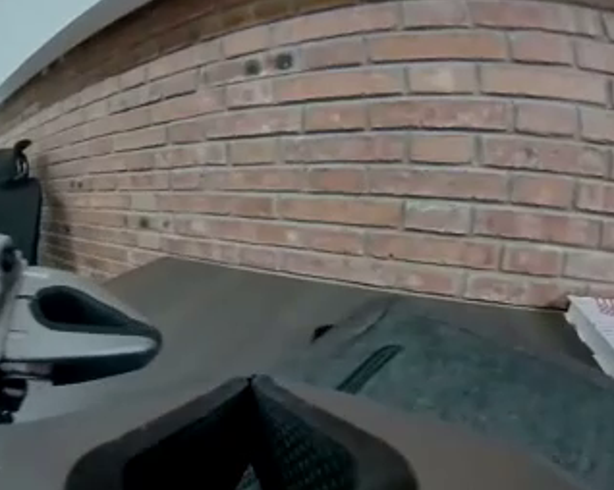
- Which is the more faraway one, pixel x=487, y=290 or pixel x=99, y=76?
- Pixel x=99, y=76.
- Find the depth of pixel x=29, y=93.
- 0.809 m.
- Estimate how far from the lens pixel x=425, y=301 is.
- 0.517 m.
